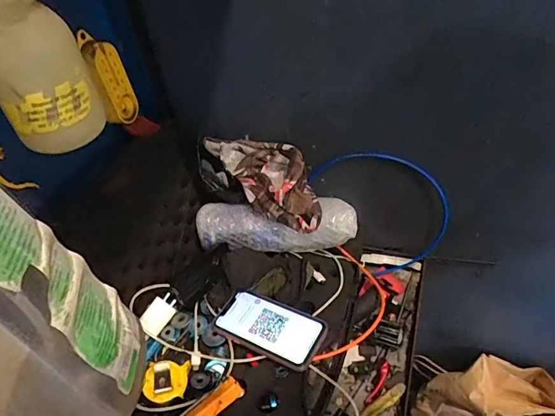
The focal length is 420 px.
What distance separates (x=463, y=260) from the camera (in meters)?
0.684

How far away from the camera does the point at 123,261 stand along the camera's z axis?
0.589 meters

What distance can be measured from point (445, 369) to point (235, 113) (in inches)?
28.06

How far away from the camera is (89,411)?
16.8cm

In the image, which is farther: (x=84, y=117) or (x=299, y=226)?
(x=299, y=226)

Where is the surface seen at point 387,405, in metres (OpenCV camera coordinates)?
(0.146, 0.263, 0.555)

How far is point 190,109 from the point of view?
26.19 inches

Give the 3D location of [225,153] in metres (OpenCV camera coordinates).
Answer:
(-0.074, -0.078, 0.595)

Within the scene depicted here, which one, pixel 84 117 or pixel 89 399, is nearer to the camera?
pixel 89 399

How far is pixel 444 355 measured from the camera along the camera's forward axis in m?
0.887

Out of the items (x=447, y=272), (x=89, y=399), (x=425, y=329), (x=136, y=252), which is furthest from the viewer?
(x=425, y=329)

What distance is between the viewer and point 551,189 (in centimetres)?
57.4

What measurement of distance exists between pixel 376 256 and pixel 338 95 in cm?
29.7

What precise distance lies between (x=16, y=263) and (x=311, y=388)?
20.92 inches

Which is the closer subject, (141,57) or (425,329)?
(141,57)

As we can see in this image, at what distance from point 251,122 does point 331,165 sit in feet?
0.468

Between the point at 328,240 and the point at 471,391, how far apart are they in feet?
1.470

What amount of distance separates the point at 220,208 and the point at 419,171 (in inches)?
11.97

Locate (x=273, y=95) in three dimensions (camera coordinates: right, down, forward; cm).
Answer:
(-0.6, -16.3, 60.2)

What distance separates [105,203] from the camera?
550 millimetres

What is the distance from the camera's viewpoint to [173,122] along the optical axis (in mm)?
614

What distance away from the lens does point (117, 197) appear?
561 mm

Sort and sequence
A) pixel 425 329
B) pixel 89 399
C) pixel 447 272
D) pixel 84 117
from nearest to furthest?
1. pixel 89 399
2. pixel 84 117
3. pixel 447 272
4. pixel 425 329
